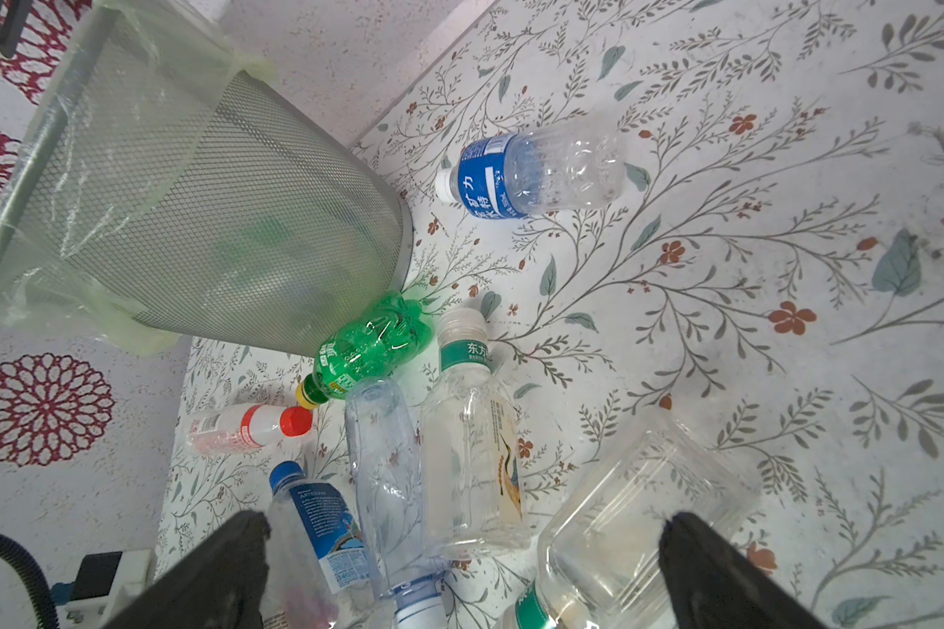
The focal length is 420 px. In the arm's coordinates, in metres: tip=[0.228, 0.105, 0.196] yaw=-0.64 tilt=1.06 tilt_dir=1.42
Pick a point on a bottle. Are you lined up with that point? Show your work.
Bottle: pixel (548, 168)
Going straight down, the gripper lands at: (691, 519)
Gap right in the picture ≈ -0.053 m
Gap up in the picture ≈ 0.236 m
Picture right, in the arm's axes = (cos(yaw), sin(yaw)) = (cos(-0.64), sin(-0.64)) = (0.802, -0.597)
Picture up, in the arm's axes = (-sin(yaw), cos(yaw)) = (0.597, 0.802)
Move = gap right * picture right + gap up * picture up = -0.053 * (0.802, -0.597) + 0.236 * (0.597, 0.802) = (0.098, 0.221) m
New position = tip + move = (0.228, 0.105) + (0.098, 0.221) = (0.326, 0.326) m
Distance to move = sqrt(0.098^2 + 0.221^2) = 0.242 m
Lined up (within 0.02 m)? 0.242 >= 0.02, so no
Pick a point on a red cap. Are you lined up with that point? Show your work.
Red cap: pixel (296, 421)
Going straight down, the gripper lands at: (691, 519)
Gap right in the picture ≈ -0.385 m
Gap up in the picture ≈ 0.082 m
Picture right, in the arm's axes = (cos(yaw), sin(yaw)) = (cos(-0.64), sin(-0.64)) = (0.802, -0.597)
Picture up, in the arm's axes = (-sin(yaw), cos(yaw)) = (0.597, 0.802)
Move = gap right * picture right + gap up * picture up = -0.385 * (0.802, -0.597) + 0.082 * (0.597, 0.802) = (-0.260, 0.296) m
New position = tip + move = (0.228, 0.105) + (-0.260, 0.296) = (-0.032, 0.401) m
Distance to move = sqrt((-0.260)^2 + 0.296^2) = 0.394 m
Lined up (within 0.02 m)? 0.394 >= 0.02, so no
